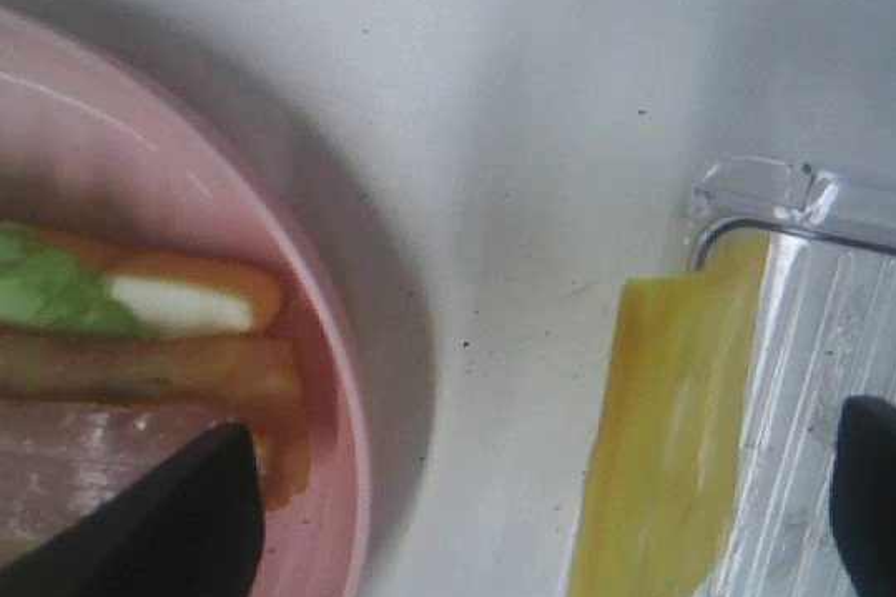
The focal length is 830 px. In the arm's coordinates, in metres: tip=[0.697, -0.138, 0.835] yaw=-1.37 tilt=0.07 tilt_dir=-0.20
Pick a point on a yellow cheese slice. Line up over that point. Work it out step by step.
Yellow cheese slice: at (659, 496)
Going straight down, the gripper lands at: (514, 259)
Error right in the picture ~ 0.028 m
Error up in the picture ~ -0.032 m
Picture right, in the arm's axes = (cos(yaw), sin(yaw)) = (cos(-1.37), sin(-1.37)) = (0.199, -0.980)
Picture up, in the arm's axes = (-sin(yaw), cos(yaw)) = (0.980, 0.199)
Move = error right * picture right + error up * picture up = 0.028 * (0.199, -0.980) + (-0.032) * (0.980, 0.199) = (-0.026, -0.034) m
New position = tip + move = (0.697, -0.138) + (-0.026, -0.034) = (0.671, -0.172) m
Length of the move = sqrt((-0.026)**2 + (-0.034)**2) = 0.043 m
Already lined up (within 0.02 m)? 0.043 >= 0.02, so no
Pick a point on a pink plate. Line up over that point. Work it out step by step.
Pink plate: at (105, 158)
Going straight down, the gripper lands at: (514, 259)
Error right in the picture ~ -0.098 m
Error up in the picture ~ 0.026 m
Picture right, in the arm's axes = (cos(yaw), sin(yaw)) = (cos(-1.37), sin(-1.37)) = (0.199, -0.980)
Picture up, in the arm's axes = (-sin(yaw), cos(yaw)) = (0.980, 0.199)
Move = error right * picture right + error up * picture up = -0.098 * (0.199, -0.980) + 0.026 * (0.980, 0.199) = (0.006, 0.101) m
New position = tip + move = (0.697, -0.138) + (0.006, 0.101) = (0.703, -0.037) m
Length of the move = sqrt(0.006**2 + 0.101**2) = 0.101 m
Already lined up (within 0.02 m)? 0.101 >= 0.02, so no
